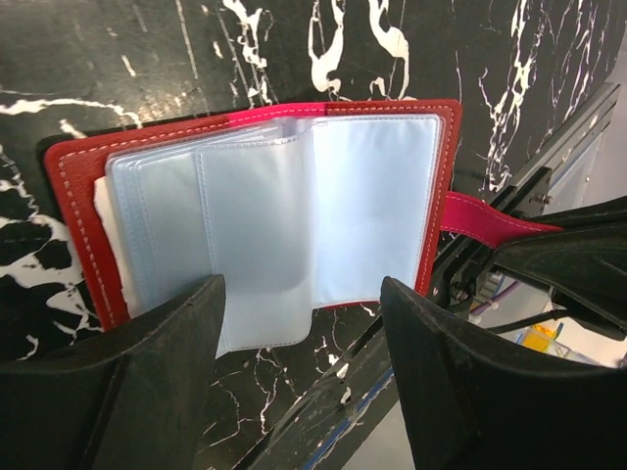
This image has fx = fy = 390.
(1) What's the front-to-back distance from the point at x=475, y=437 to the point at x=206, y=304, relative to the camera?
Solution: Estimated 0.053 meters.
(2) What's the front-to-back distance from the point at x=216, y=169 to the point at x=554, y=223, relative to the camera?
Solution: Estimated 0.036 meters.
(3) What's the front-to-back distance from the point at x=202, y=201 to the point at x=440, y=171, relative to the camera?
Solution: Estimated 0.038 meters.
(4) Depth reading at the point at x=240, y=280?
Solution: Looks like 0.152 meters.
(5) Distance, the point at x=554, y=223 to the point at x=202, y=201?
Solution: It comes to 0.146 meters.
